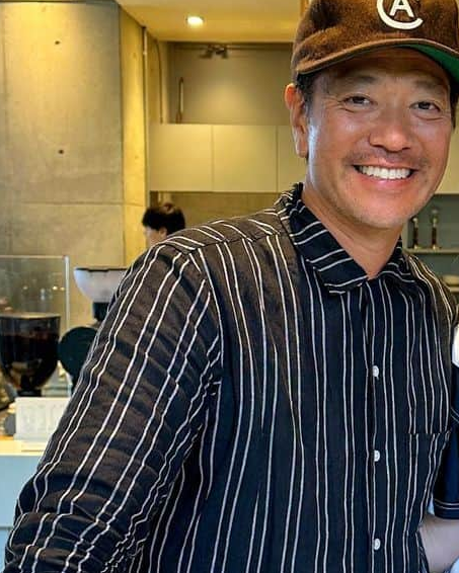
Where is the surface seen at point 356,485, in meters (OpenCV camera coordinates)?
(0.16, 0.25, 1.23)

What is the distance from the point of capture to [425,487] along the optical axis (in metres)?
1.30

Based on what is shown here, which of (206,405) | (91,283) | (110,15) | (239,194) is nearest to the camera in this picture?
(206,405)

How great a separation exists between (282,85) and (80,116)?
68.4 inches

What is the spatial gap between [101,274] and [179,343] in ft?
6.18

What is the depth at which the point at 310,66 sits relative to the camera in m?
1.33

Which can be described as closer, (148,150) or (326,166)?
(326,166)

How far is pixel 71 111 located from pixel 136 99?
543 mm

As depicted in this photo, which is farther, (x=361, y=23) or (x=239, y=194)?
(x=239, y=194)

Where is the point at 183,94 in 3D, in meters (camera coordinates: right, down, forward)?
(-0.35, -1.51, 8.06)

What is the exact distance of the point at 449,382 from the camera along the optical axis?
4.50 ft

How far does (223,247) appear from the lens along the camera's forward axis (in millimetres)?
1265

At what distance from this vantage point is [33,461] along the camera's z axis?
2.37 metres

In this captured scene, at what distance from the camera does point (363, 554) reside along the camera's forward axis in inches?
48.4

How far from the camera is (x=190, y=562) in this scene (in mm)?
1203

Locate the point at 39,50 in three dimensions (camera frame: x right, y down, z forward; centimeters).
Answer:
(-124, -155, 685)

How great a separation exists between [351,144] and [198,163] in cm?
613

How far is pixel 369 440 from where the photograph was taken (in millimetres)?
1251

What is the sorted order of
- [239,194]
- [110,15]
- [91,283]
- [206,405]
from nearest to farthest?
[206,405]
[91,283]
[110,15]
[239,194]

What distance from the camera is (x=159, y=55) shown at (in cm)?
777

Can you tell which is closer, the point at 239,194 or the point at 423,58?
the point at 423,58

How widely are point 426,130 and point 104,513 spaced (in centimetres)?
67

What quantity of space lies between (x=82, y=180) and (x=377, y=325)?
5.69 m
